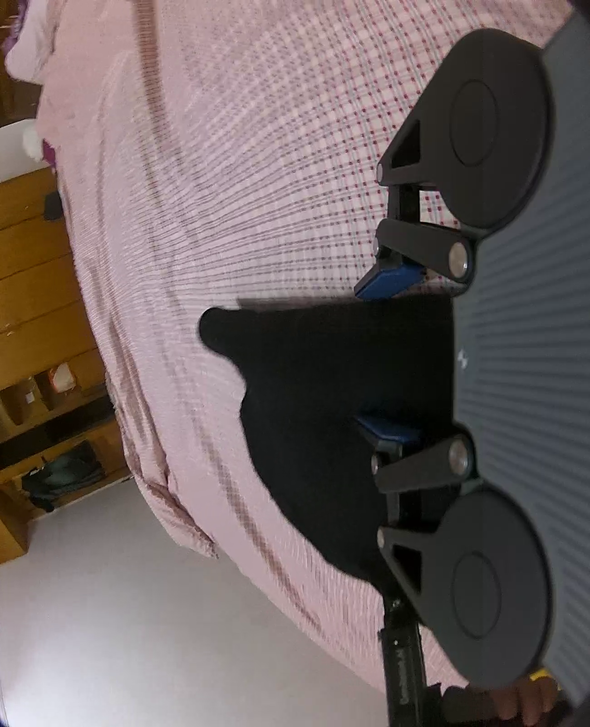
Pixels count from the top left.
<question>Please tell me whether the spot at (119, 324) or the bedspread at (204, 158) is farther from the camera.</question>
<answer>Out of the spot at (119, 324) and the bedspread at (204, 158), the one further from the camera is the spot at (119, 324).</answer>
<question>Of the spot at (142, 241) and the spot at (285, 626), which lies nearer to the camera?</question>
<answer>The nearer to the camera, of the spot at (142, 241) and the spot at (285, 626), is the spot at (142, 241).</answer>
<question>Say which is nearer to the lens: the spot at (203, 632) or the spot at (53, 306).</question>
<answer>Of the spot at (203, 632) and the spot at (53, 306), the lower depth value goes to the spot at (203, 632).</answer>
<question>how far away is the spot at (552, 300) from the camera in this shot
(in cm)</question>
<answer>The range from the camera to the spot at (552, 300) is 3.6 cm.</answer>
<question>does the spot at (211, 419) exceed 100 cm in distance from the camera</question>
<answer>no</answer>
